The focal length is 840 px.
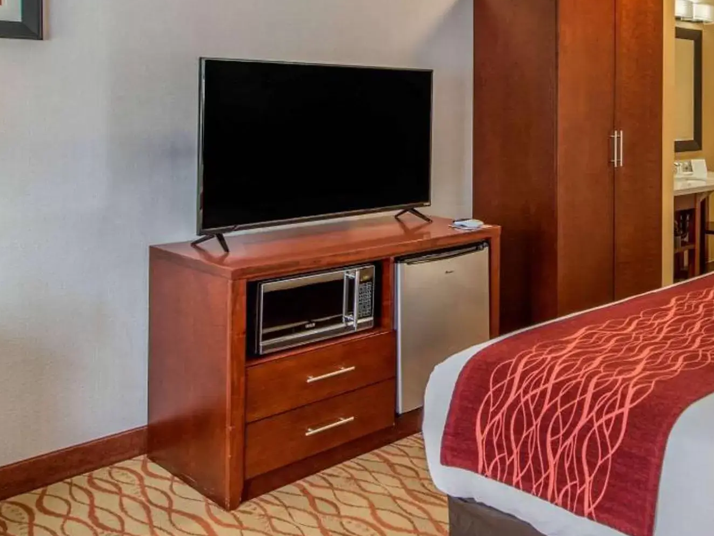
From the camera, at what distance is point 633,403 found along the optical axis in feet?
5.99

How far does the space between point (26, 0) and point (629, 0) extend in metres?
3.06

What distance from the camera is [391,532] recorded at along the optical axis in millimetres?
2746

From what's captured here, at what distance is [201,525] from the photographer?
9.21ft

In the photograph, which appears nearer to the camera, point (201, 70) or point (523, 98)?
point (201, 70)

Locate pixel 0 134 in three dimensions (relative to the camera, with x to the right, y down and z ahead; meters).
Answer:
(-1.20, -0.45, 2.84)

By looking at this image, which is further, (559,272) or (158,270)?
(559,272)

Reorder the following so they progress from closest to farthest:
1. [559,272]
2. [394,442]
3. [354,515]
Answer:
[354,515], [394,442], [559,272]

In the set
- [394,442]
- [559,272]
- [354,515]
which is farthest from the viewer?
[559,272]

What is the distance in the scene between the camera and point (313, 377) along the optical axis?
3.09 meters

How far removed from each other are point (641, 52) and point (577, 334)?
9.01 ft

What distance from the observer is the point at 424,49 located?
4.13m

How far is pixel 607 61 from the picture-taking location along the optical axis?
14.0 ft

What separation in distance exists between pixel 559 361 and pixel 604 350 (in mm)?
162

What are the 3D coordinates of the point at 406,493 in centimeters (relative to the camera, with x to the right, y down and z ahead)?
(18, 79, 303)

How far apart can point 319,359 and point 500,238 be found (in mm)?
1269

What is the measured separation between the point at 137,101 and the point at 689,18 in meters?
4.20

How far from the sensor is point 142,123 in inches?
125

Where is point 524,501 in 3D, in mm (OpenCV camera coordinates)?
(390, 537, 1974)

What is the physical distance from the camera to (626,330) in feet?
7.68

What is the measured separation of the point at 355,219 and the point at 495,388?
1.96 meters

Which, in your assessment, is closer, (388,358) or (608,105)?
(388,358)

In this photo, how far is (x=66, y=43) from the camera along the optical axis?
2950 mm
